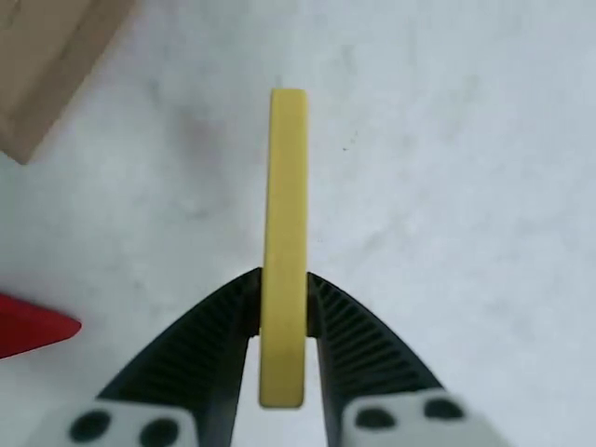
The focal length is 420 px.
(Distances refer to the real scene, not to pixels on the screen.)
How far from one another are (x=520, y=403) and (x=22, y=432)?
25.5 centimetres

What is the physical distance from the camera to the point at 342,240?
6.43 inches

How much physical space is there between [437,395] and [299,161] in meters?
0.064

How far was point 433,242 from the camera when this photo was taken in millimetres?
162

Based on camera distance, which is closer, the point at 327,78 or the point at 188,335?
the point at 188,335

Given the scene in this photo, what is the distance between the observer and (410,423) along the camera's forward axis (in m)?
0.074

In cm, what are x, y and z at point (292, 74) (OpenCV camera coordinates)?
(-0.5, -4.9, 13.8)

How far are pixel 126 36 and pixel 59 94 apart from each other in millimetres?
31

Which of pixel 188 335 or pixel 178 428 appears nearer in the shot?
pixel 178 428

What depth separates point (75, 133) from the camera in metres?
0.151

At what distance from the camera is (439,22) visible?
13.0 cm

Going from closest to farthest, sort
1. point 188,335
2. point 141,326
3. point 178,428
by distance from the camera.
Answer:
point 178,428
point 188,335
point 141,326

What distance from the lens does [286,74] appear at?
0.454 feet

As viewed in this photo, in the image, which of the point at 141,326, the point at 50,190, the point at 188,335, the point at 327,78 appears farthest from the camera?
the point at 141,326

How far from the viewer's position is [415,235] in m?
0.161

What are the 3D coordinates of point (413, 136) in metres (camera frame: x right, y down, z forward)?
(0.036, -0.030, 0.145)

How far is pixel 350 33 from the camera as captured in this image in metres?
0.132

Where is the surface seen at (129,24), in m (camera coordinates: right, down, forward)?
(-0.056, -0.063, 0.134)

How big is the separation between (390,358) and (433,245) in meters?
0.079

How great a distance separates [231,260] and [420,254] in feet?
0.247

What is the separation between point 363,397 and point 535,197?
0.109 meters

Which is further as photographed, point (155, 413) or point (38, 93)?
point (38, 93)

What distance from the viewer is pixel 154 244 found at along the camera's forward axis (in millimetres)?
169
